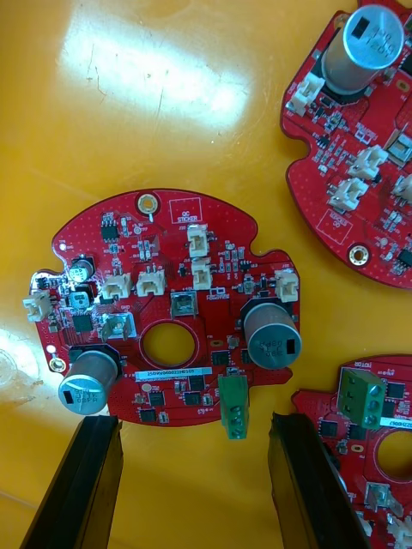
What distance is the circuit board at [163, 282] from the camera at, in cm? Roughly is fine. Roughly 11 centimetres
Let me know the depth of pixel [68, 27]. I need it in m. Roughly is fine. Roughly 0.11 metres
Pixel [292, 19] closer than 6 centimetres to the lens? No
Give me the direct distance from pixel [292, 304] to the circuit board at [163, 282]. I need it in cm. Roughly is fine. Roughly 4 centimetres
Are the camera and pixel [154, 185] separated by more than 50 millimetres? Yes
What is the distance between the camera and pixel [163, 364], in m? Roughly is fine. Roughly 0.12 metres
